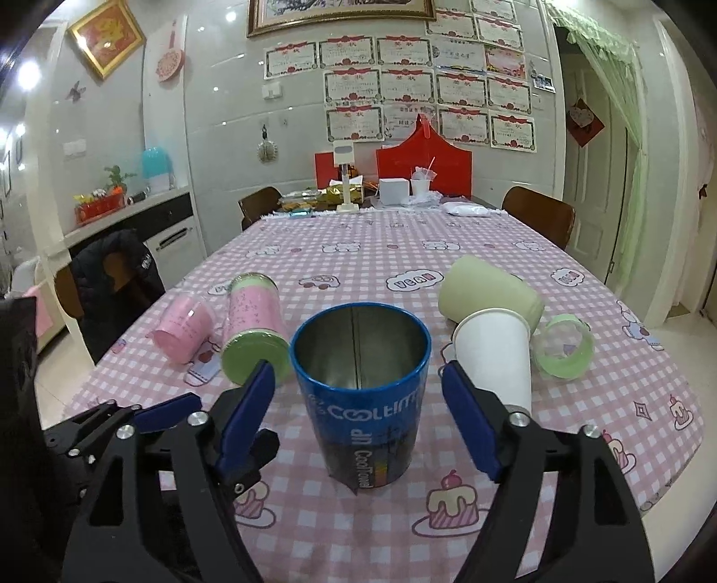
### depth from camera for the checked tablecloth at (575,407)
[m] Roughly is fine. Just the number.
0.18

### Depth estimate for the spot at pixel (163,211), please. [m] Roughly is fine. Just the number.
1.11

### Along the viewing direction, how far away is the spot at pixel (200,104)? [m] Roughly is fine. Just the number.
1.08

### Give the depth of the spot at pixel (321,87) relative to the camera. [m] Roughly is fine. Just the number.
1.06

